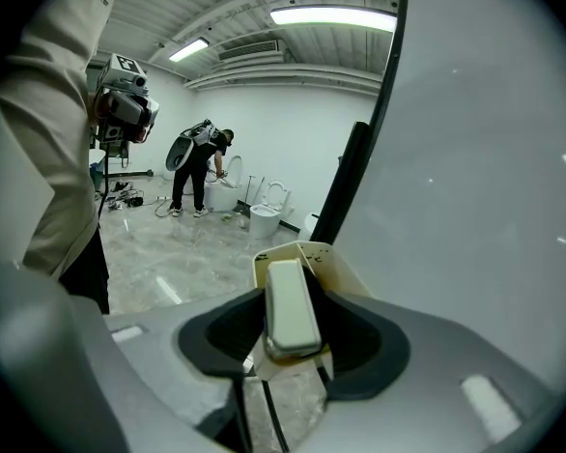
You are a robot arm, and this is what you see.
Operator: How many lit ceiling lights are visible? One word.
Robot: Two
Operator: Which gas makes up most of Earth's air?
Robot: Nitrogen
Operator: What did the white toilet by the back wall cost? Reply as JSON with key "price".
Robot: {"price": "can't tell from the photo"}
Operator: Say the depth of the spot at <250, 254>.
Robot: I'd estimate 1.70m.
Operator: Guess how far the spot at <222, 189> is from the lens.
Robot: Close to 2.27m.
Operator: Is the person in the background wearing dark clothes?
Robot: Yes, dark clothes.
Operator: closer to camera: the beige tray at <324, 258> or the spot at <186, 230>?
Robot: That's the beige tray at <324, 258>.
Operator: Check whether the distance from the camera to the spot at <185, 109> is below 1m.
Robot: nope
